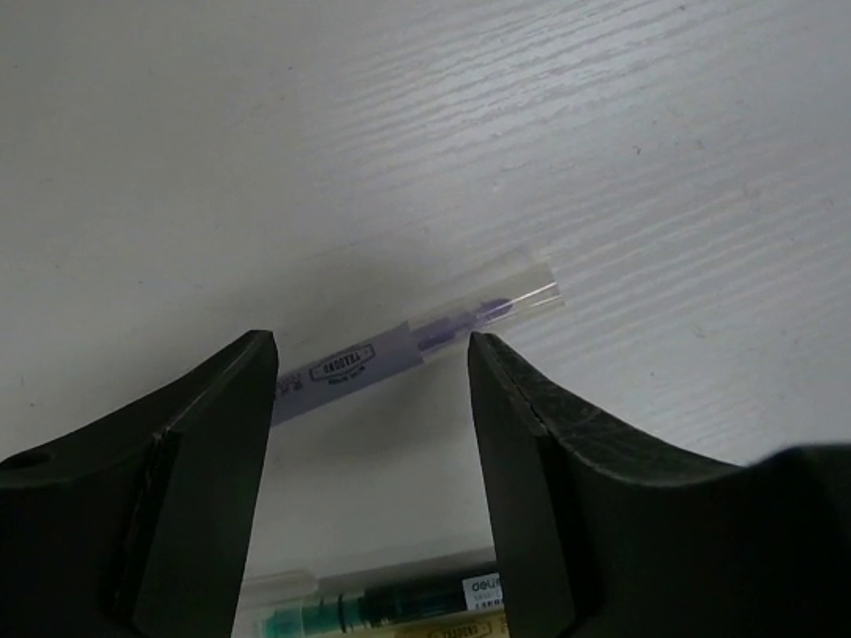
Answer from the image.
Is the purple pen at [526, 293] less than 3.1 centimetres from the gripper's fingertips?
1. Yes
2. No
2.
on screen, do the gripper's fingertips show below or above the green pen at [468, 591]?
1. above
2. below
1.
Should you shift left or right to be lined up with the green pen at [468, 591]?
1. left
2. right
2.
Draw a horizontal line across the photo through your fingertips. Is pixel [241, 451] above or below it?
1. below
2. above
1.
